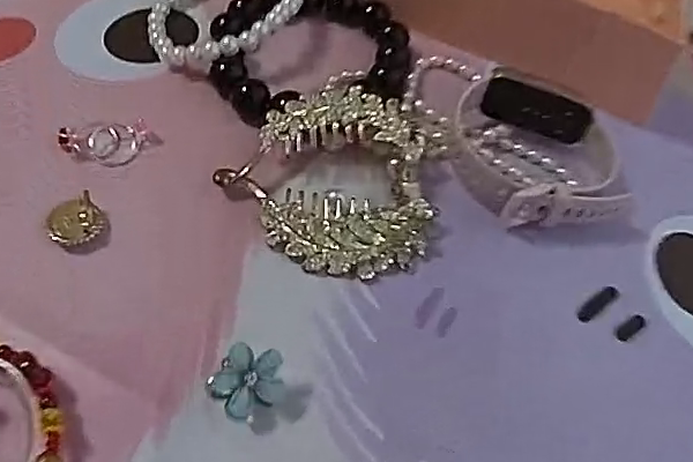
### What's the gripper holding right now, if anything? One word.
Nothing

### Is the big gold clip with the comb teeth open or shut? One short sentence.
It's lying open.

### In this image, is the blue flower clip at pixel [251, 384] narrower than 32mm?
yep

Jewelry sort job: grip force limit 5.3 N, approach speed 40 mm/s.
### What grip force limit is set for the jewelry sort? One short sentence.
The grip force limit is 5.3 N.

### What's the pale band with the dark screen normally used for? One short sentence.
It's worn on the wrist to tell the time or track activity.

